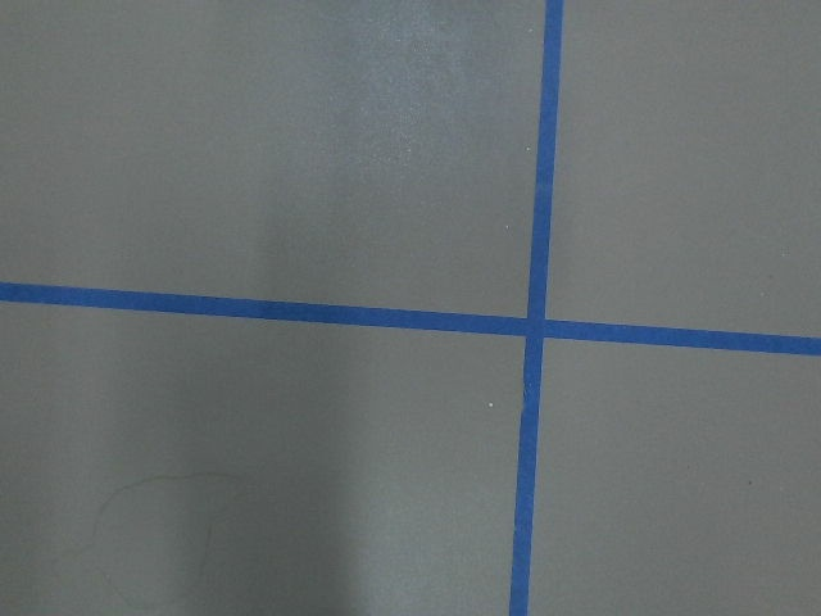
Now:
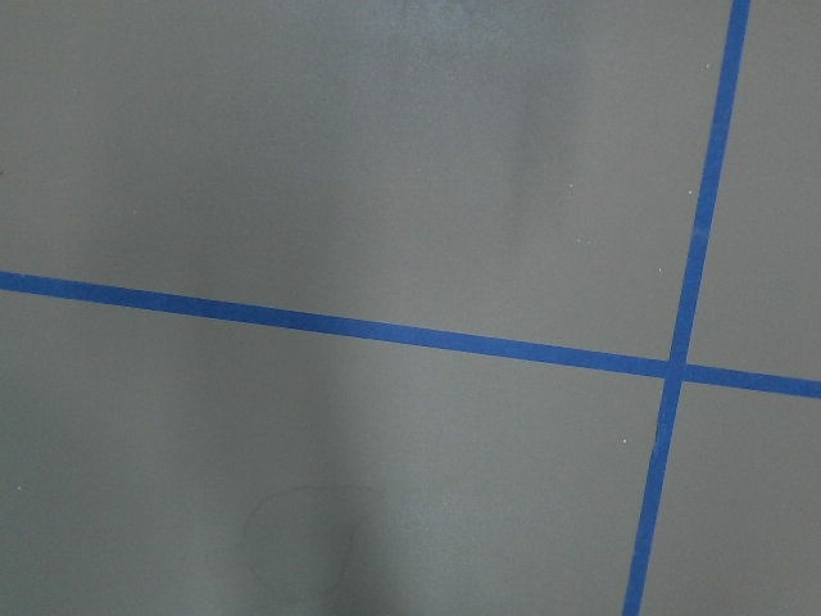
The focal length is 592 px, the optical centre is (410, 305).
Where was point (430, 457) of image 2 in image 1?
[290, 435]
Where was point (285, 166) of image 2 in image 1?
[127, 150]
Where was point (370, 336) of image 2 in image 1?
[220, 313]
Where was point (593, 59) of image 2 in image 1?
[420, 34]
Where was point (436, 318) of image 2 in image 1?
[287, 290]
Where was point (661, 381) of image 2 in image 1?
[522, 340]
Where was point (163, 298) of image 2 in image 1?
[8, 287]
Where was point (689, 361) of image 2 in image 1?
[547, 316]
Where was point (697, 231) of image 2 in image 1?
[539, 187]
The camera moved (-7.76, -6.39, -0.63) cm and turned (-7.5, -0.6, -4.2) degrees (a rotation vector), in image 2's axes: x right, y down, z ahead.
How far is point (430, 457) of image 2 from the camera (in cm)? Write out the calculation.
In image 1: (290, 435)
Lens distortion: small
Without the rotation = (290, 435) rotated by (7.5, 0.6, 4.2) degrees = (292, 347)
Parallax in x = 292 - 430 = -138 px
Pixels from centre = 292 - 410 = -118 px
Depth = (focal length × move right - pixels from centre × move ahead) / parallax = (592 × (-7.76) - (-118) × (-0.63)) / (-138) = (-4593.92 - 74.34) / (-138) = -4668.26 / (-138) = 33.8 cm
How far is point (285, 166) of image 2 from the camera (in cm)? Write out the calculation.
In image 1: (127, 150)
Lens distortion: small
Without the rotation = (127, 150) rotated by (7.5, 0.6, 4.2) degrees = (137, 43)
Parallax in x = 137 - 285 = -148 px
Pixels from centre = 137 - 410 = -273 px
Depth = (focal length × move right - pixels from centre × move ahead) / parallax = (592 × (-7.76) - (-273) × (-0.63)) / (-148) = (-4593.92 - 171.99) / (-148) = -4765.91 / (-148) = 32.2 cm
